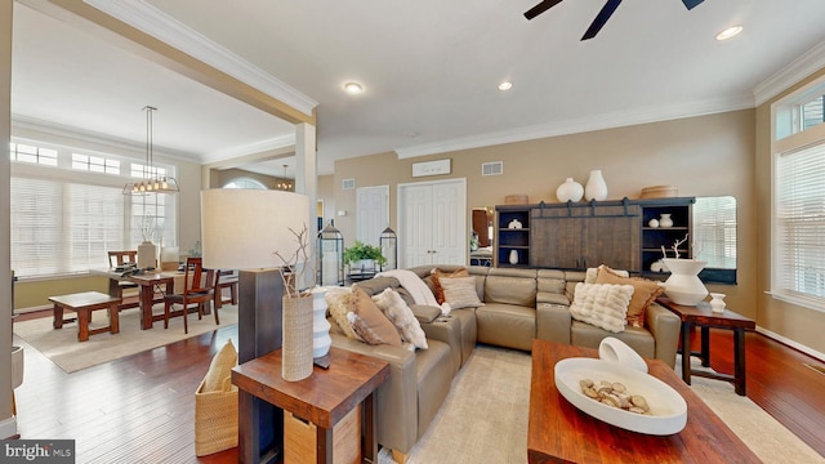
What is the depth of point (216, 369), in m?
1.680
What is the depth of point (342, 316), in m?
1.900
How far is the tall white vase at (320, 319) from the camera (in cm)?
145.1
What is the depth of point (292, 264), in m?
1.306
